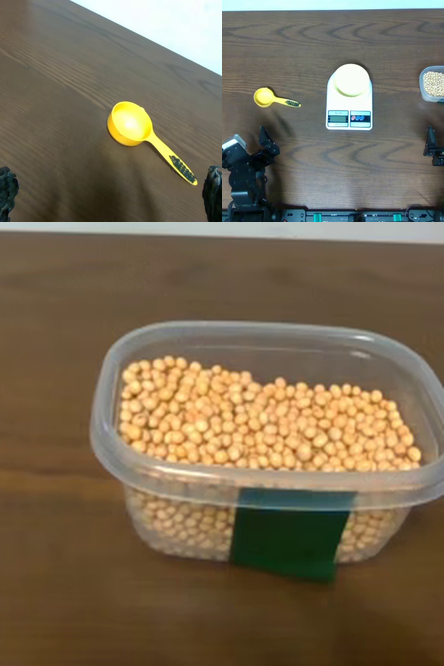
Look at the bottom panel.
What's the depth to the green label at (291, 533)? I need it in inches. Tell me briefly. 10.9 inches.
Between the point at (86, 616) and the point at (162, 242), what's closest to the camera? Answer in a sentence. The point at (86, 616) is closer to the camera.
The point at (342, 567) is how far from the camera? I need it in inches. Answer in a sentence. The point at (342, 567) sits about 12.1 inches away.
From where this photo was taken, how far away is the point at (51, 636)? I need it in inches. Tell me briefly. 10.5 inches or so.
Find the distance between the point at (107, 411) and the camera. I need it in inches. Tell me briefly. Close to 10.5 inches.
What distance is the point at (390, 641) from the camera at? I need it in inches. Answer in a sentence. Its depth is about 11.1 inches.
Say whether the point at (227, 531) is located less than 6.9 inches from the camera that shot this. No
